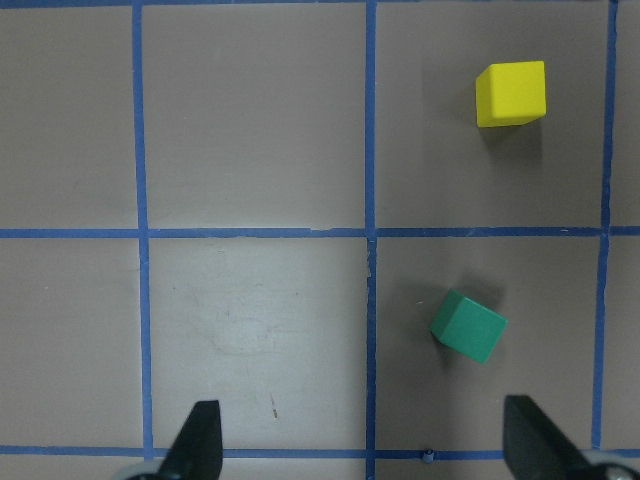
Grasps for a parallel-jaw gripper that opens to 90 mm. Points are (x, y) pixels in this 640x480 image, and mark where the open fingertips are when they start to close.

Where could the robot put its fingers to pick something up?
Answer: [[449, 354], [478, 291]]

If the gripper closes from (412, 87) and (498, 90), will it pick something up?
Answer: No

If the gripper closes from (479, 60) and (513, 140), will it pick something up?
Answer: Yes

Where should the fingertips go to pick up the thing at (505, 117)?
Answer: [[494, 62], [515, 134]]

